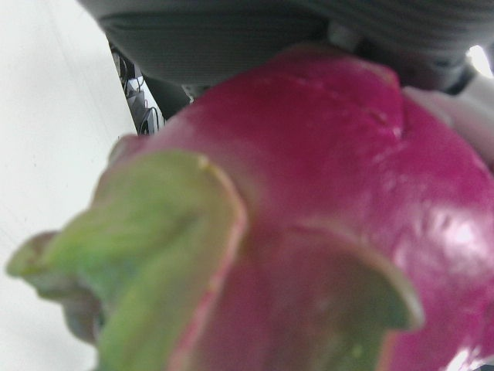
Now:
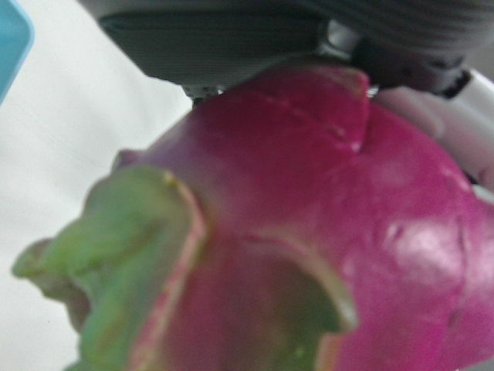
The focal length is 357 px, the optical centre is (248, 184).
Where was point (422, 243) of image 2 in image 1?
moved
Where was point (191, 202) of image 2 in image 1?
moved
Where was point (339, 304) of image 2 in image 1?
moved
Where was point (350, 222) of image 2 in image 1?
moved
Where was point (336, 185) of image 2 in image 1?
moved
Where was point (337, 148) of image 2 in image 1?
moved
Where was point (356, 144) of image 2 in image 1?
moved
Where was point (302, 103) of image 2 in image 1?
moved
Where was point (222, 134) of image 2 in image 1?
moved
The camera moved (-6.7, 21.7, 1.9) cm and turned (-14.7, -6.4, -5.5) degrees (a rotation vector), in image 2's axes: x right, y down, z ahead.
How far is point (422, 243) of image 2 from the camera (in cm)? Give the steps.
Match in image 1: it moved, so can't triangulate
Estimated depth ≈ 6.4 cm
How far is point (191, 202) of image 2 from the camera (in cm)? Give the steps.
Match in image 1: it moved, so can't triangulate
Estimated depth ≈ 6.5 cm
